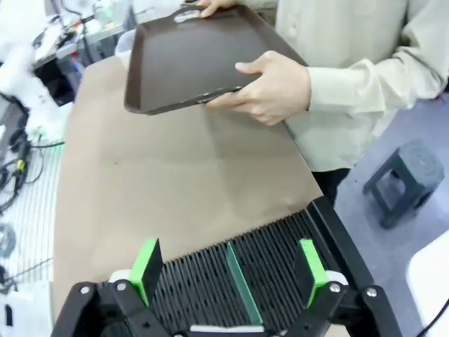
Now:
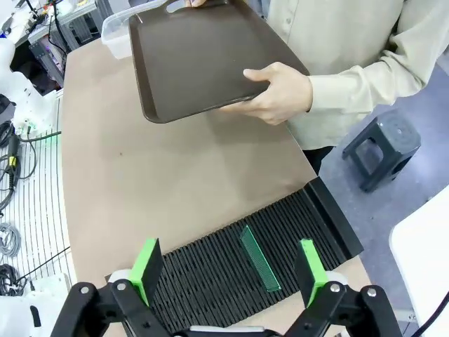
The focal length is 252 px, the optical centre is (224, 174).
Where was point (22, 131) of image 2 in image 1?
[34, 138]
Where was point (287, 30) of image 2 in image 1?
[294, 35]
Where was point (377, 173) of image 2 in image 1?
[398, 208]
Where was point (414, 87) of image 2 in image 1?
[433, 85]
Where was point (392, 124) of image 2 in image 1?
[415, 155]
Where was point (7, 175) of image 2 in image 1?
[14, 178]
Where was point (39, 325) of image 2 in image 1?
[11, 324]
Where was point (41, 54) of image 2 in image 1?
[67, 70]
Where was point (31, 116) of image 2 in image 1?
[44, 123]
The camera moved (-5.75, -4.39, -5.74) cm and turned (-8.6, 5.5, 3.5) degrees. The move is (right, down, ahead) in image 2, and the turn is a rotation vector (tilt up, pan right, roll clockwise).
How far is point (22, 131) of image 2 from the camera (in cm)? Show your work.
Same point in image 1: (34, 138)
Lens distortion: too large to triangulate
Depth by eye ~ 78.0 cm
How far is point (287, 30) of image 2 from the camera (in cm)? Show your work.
Same point in image 1: (294, 35)
Lens distortion: too large to triangulate
Depth by eye ~ 47.6 cm
